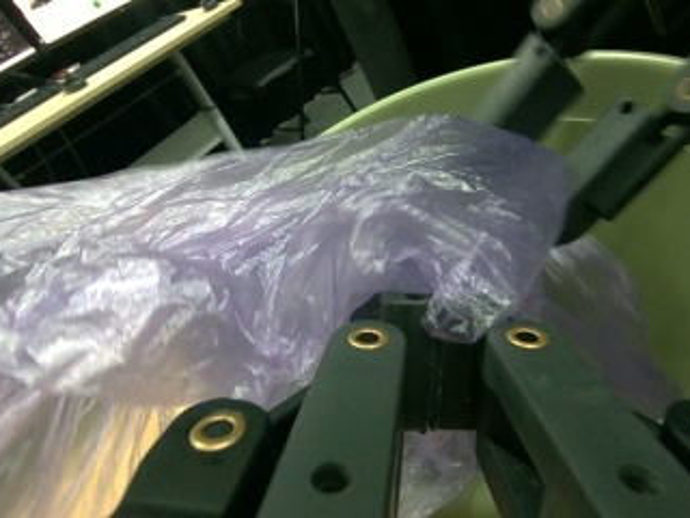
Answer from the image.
Q1. Who is nearer to the camera, the point at (214, 426) or the bag at (249, 249)?
A1. The point at (214, 426)

Q2. Does the point at (212, 117) sit beyond the 1m mark from the camera? True or false?
A2. True

Q3. Tell me the distance from the viewpoint to the point at (39, 67). [m]
A3. 1.65m

Q4. What's the distance to the point at (335, 72) from the camera position? [m]
A4. 2.10m

Q5. Camera-to-point at (367, 42) range? [m]
A5. 1.45m

Q6. Less than 4m between the lens and the point at (113, 98)? True or false?
A6. True

